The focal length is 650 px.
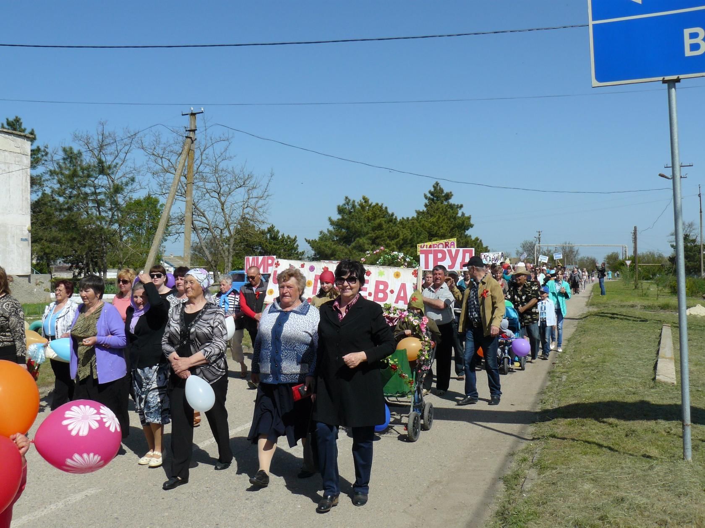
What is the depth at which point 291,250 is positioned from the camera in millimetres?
65062

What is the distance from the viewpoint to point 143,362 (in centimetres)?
627

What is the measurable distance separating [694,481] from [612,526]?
113 cm

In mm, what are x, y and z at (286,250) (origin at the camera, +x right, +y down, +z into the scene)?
(-6556, -1311, 64375)

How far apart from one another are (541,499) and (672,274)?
33.4 metres

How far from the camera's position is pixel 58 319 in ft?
25.5

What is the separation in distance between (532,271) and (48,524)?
18.1 meters

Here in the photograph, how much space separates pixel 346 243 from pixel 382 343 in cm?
5046

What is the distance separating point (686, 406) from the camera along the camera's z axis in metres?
5.55

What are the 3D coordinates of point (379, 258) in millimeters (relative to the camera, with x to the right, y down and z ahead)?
(564, -108, 13320)

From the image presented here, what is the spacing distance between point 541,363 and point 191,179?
508 inches

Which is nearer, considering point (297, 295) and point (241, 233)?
point (297, 295)

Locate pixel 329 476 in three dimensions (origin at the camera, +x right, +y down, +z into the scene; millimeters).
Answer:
(-180, 1668, 5094)

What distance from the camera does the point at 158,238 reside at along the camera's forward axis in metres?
18.9

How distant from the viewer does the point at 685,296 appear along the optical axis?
550 cm

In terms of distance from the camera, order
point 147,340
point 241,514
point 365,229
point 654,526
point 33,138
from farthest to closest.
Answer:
point 365,229 → point 33,138 → point 147,340 → point 241,514 → point 654,526

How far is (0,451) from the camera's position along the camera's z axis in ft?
9.26

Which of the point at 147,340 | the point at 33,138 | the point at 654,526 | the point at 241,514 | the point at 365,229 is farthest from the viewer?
the point at 365,229

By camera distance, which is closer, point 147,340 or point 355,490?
point 355,490

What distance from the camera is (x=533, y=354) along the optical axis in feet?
44.6

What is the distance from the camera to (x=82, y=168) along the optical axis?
4925 cm

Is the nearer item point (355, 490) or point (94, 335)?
point (355, 490)

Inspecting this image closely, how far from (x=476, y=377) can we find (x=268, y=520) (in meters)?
6.94
